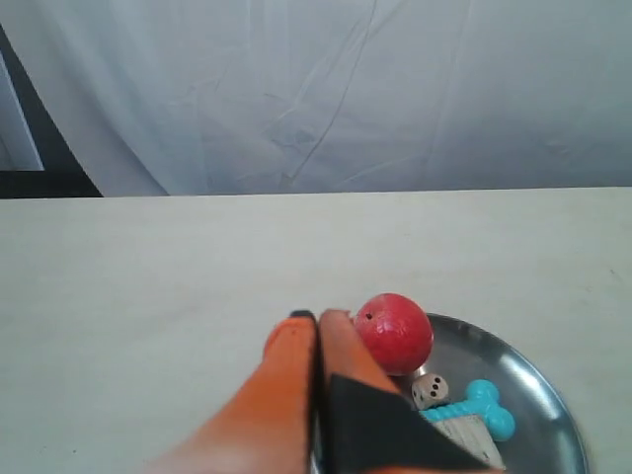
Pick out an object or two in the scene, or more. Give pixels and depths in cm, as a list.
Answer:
- plate [538, 379]: 50.4 cm
- apple [394, 333]: 47.3 cm

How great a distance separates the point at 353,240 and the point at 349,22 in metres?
0.32

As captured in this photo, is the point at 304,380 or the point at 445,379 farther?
the point at 445,379

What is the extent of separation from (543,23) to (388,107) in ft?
0.84

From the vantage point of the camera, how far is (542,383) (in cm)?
50.1

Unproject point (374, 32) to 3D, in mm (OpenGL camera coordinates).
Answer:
(90, 271, -724)

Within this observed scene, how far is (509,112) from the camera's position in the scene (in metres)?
0.84

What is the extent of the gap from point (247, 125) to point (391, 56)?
0.832 feet

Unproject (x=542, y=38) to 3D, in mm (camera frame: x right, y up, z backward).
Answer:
(350, 271, -752)

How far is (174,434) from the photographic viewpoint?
45.6 centimetres

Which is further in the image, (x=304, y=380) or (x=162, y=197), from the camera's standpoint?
(x=162, y=197)

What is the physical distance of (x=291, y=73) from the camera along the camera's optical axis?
75.1 centimetres

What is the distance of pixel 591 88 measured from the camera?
817 mm

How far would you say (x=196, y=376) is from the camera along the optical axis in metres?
0.50

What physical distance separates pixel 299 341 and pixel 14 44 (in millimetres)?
742

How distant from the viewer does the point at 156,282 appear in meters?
0.58

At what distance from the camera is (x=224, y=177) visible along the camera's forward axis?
0.86m

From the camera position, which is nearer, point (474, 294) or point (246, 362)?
point (246, 362)
